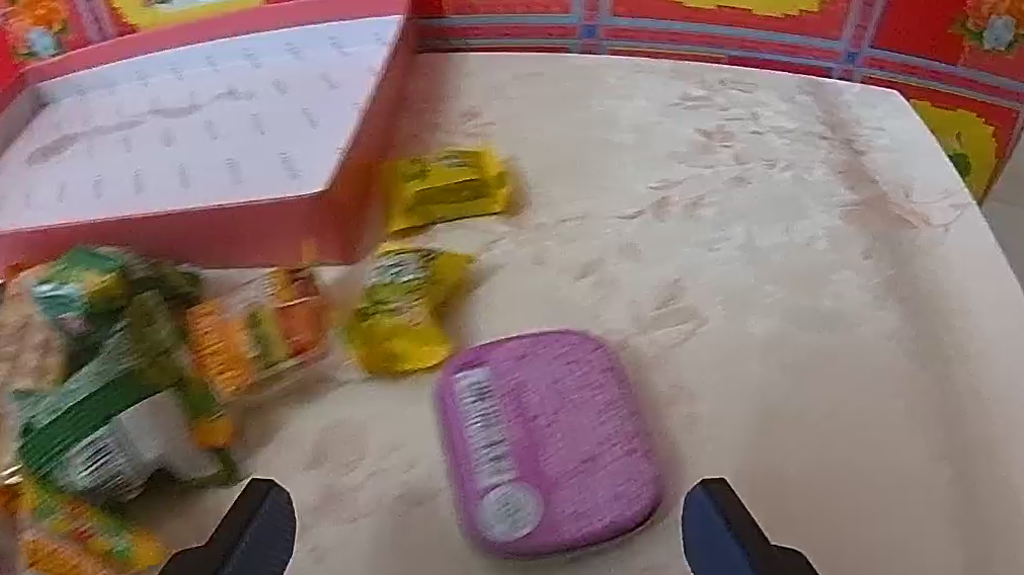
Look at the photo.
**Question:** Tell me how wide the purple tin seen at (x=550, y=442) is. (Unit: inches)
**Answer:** In reality, the purple tin seen at (x=550, y=442) is 1.9 inches wide.

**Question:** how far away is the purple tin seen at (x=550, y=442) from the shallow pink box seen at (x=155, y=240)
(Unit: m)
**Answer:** A straight line from the shallow pink box seen at (x=155, y=240) to the purple tin seen at (x=550, y=442) would be 0.152 meters long.

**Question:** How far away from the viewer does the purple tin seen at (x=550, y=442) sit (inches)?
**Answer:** The camera sees the purple tin seen at (x=550, y=442) at a depth of 5.4 inches.

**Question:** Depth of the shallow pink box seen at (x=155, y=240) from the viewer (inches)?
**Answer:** The z-distance from the camera to the shallow pink box seen at (x=155, y=240) is 7.6 inches.

